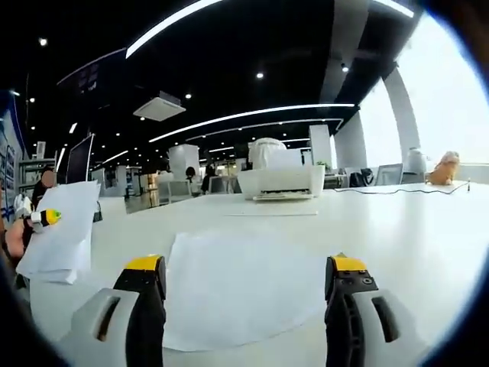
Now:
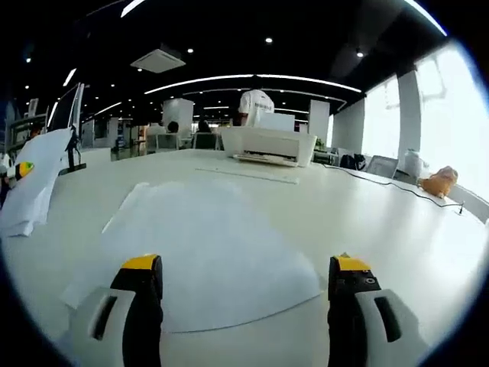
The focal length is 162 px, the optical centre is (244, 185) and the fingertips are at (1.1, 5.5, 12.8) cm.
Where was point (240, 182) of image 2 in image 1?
[268, 222]
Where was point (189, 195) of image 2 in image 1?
[231, 240]
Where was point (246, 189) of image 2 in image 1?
[276, 227]
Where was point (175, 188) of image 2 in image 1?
[215, 235]
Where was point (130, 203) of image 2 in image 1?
[178, 254]
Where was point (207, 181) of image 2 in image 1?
[239, 225]
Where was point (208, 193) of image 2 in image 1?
[246, 236]
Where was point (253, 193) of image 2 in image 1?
[281, 230]
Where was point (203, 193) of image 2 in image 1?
[242, 237]
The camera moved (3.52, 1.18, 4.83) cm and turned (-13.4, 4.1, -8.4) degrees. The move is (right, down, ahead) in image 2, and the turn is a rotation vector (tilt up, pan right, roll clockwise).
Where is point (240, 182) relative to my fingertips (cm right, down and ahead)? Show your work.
Same point in image 1: (268, 222)
Lens distortion: too large to triangulate
Estimated depth: about 37.1 cm
Right of the camera: about -1.1 cm
Down from the camera: about -0.8 cm
From the fingertips = (right, down, depth) - fingertips = (-1.1, -0.8, 37.1) - (1.1, 5.5, 12.8) = (-2.2, -6.3, 24.3) cm
Is that point where the fingertips would close? no
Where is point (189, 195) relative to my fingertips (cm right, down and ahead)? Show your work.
Same point in image 1: (231, 240)
Lens distortion: too large to triangulate
Estimated depth: about 26.3 cm
Right of the camera: about -9.5 cm
Down from the camera: about 1.6 cm
From the fingertips = (right, down, depth) - fingertips = (-9.5, 1.6, 26.3) - (1.1, 5.5, 12.8) = (-10.6, -3.9, 13.5) cm
Is that point where the fingertips would close? no
